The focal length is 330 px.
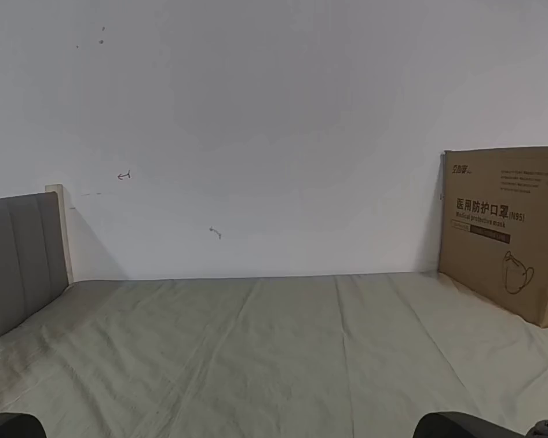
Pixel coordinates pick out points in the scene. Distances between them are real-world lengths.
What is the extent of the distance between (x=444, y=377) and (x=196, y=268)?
3.002 ft

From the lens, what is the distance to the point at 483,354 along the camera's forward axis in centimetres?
60.0

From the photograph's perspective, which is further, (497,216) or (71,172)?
(71,172)

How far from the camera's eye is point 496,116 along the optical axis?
1.237 m

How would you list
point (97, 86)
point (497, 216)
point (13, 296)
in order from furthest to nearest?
point (97, 86) > point (497, 216) > point (13, 296)

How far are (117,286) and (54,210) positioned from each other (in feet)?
1.192

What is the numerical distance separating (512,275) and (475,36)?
3.438 ft

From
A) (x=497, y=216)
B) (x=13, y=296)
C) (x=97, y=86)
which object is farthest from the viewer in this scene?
(x=97, y=86)

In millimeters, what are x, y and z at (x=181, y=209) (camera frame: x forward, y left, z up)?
(1163, 334, 39)

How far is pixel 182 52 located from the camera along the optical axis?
1095 millimetres

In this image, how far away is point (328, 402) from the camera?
1.578 feet

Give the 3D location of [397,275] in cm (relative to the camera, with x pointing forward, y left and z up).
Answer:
(121.3, -48.3, -20.9)

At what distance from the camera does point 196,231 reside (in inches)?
46.39

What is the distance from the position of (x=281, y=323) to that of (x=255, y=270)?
1.444 feet

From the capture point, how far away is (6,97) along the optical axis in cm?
101.5

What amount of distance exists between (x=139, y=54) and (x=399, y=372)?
1.284 meters

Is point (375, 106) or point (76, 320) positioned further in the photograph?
point (375, 106)

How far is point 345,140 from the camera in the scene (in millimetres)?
1202

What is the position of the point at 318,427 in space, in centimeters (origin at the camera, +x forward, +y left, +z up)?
(41.9, -7.5, -30.5)

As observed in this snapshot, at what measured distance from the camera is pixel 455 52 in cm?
118.6

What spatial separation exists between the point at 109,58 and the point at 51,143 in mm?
402

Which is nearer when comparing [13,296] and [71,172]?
[13,296]

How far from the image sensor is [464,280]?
111.5 cm
